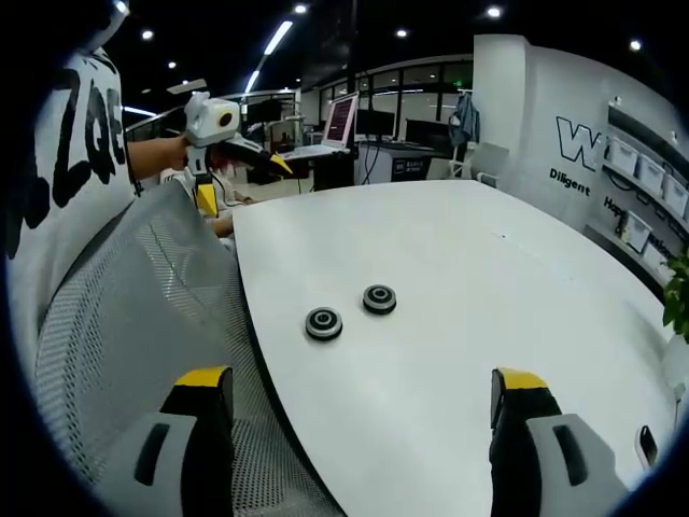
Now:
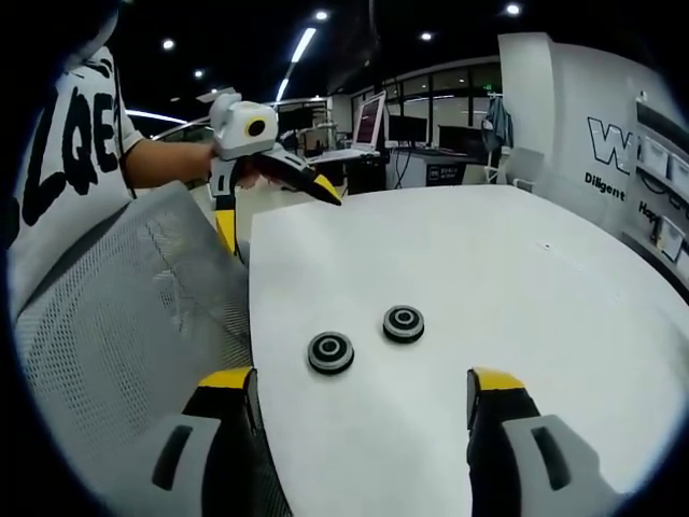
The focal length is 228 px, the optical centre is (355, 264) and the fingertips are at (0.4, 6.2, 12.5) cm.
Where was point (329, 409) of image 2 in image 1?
[328, 368]
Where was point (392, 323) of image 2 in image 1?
[370, 298]
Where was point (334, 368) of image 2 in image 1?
[327, 336]
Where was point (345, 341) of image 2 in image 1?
[335, 314]
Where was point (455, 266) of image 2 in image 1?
[421, 254]
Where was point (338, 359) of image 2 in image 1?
[330, 328]
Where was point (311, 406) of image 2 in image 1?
[313, 366]
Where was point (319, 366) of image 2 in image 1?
[315, 334]
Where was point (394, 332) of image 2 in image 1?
[372, 305]
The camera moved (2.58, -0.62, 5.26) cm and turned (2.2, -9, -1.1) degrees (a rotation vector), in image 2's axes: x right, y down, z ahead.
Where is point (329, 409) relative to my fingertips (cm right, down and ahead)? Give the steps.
Same point in image 1: (328, 368)
Lens distortion: large, but it has little effect on this depth
With the camera's turn undone = (328, 368) rotated by (-2.2, 9, 1.1) degrees = (362, 378)
Parallax in x = 362 − 329 = 33 px
Pixels from centre = 362 − 355 = 7 px
Depth = (focal length × move right − pixels from centre × move ahead) / parallax = (228 × 2.58 − 7 × 5.26) / 33 = (588.24 − 36.82) / 33 = 551.42 / 33 = 16.7 cm
Right of the camera ≈ -2.2 cm
Down from the camera ≈ 12.6 cm
Offset = (right, down, depth) − fingertips = (-2.2, 12.6, 16.7) − (0.4, 6.2, 12.5) = (-2.6, 6.4, 4.2) cm
Between the fingers? no
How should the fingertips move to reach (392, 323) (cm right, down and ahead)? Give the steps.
Same point in image 1: (370, 298)
Lens distortion: small
With the camera's turn undone = (370, 298) rotated by (-2.2, 9, 1.1) degrees = (406, 309)
Parallax in x = 406 − 392 = 14 px
Pixels from centre = 406 − 355 = 51 px
Depth = (focal length × move right − pixels from centre × move ahead) / parallax = (228 × 2.58 − 51 × 5.26) / 14 = (588.24 − 268.26) / 14 = 319.98 / 14 = 22.9 cm
Right of the camera ≈ 3.9 cm
Down from the camera ≈ 6.2 cm
Offset = (right, down, depth) − fingertips = (3.9, 6.2, 22.9) − (0.4, 6.2, 12.5) = (3.5, 0.0, 10.4) cm
Between the fingers? no
